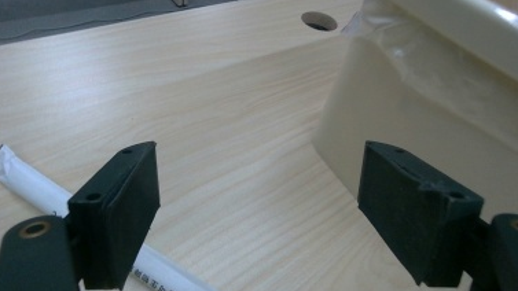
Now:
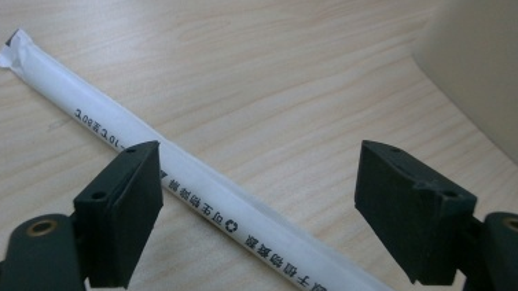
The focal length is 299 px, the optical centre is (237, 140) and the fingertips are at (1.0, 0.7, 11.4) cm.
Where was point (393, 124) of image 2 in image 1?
[294, 200]
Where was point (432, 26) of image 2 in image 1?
[324, 114]
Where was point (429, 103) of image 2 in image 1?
[321, 180]
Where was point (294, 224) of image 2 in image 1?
[218, 288]
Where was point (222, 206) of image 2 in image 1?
[165, 280]
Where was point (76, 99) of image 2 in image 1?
[51, 201]
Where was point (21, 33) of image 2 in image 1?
[5, 148]
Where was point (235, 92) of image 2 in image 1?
[177, 183]
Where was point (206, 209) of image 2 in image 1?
[153, 284]
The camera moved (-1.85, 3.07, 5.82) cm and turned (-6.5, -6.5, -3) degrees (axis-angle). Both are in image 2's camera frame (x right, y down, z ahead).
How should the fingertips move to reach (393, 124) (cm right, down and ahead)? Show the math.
In image 1: (294, 200)
Lens distortion: small
Corrected for the turn = (294, 200) rotated by (6.5, 6.5, 3) degrees = (326, 170)
Parallax in x = 326 - 393 = -67 px
Pixels from centre = 326 - 237 = 89 px
Depth = (focal length · move right - pixels from centre · move ahead) / parallax = (299 · (-1.85) - 89 · 5.82) / (-67) = (-553.15 - 517.98) / (-67) = -1071.13 / (-67) = 16.0 cm
Right of the camera = (x - centre x) · depth / focal length = (393 - 237) · 16.0 / 299 = 8.3 cm
Down from the camera = (y - centre y) · depth / focal length = (124 - 140) · 16.0 / 299 = -0.9 cm
From the fingertips = (right, down, depth) - fingertips = (8.3, -0.9, 16.0) - (1.0, 0.7, 11.4) = (7.3, -1.6, 4.6) cm
If I closed now, would that point be between the fingertips? no
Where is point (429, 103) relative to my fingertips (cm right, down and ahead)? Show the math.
In image 1: (321, 180)
Lens distortion: small
Corrected for the turn = (321, 180) rotated by (6.5, 6.5, 3) degrees = (357, 152)
Parallax in x = 357 - 429 = -72 px
Pixels from centre = 357 - 237 = 120 px
Depth = (focal length · move right - pixels from centre · move ahead) / parallax = (299 · (-1.85) - 120 · 5.82) / (-72) = (-553.15 - 698.4) / (-72) = -1251.55 / (-72) = 17.4 cm
Right of the camera = (x - centre x) · depth / focal length = (429 - 237) · 17.4 / 299 = 11.2 cm
Down from the camera = (y - centre y) · depth / focal length = (103 - 140) · 17.4 / 299 = -2.2 cm
From the fingertips = (right, down, depth) - fingertips = (11.2, -2.2, 17.4) - (1.0, 0.7, 11.4) = (10.2, -2.9, 6.0) cm
If I closed now, would that point be between the fingertips? no
